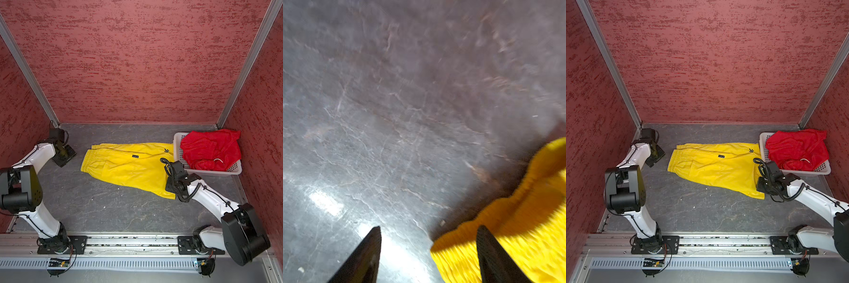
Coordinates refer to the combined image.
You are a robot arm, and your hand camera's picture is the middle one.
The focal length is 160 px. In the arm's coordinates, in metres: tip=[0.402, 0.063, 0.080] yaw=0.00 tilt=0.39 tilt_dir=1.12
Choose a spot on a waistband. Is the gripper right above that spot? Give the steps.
Waistband: at (524, 199)
Where the gripper would land: (414, 187)
Gap right in the image ~ 0.107 m
Gap up in the image ~ -0.011 m
Image right, in the arm's axes = (cos(yaw), sin(yaw)) = (cos(0.00), sin(0.00)) = (1.000, 0.000)
Image up, in the arm's axes = (-sin(yaw), cos(yaw)) = (0.000, 1.000)
Move = gap right * image right + gap up * image up = 0.107 * (1.000, 0.000) + (-0.011) * (0.000, 1.000) = (0.107, -0.011) m
Target = tip + move = (0.402, 0.063) + (0.107, -0.011) = (0.509, 0.052) m
Length of the move = sqrt(0.107**2 + (-0.011)**2) = 0.108 m
Lined up (within 0.02 m)? 0.108 >= 0.02, so no
